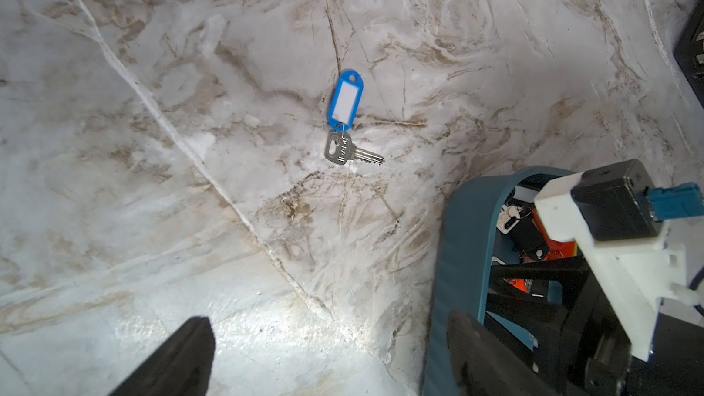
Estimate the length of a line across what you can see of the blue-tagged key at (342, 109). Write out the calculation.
Real size ~ 4.8 cm
Edge pixels: (336, 131), (354, 71)
Size in the image = sqrt((354 - 336)**2 + (131 - 71)**2) = 63 px
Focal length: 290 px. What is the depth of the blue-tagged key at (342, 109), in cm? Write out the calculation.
Distance = focal length * real size / size in the image = 290 * 4.8 / 63 = 22.1 cm
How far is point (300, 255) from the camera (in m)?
0.226
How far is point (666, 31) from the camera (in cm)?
37.2
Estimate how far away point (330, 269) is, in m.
0.233
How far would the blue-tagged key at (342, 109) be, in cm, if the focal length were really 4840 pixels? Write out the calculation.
Distance = focal length * real size / size in the image = 4840 * 4.8 / 63 = 368.8 cm
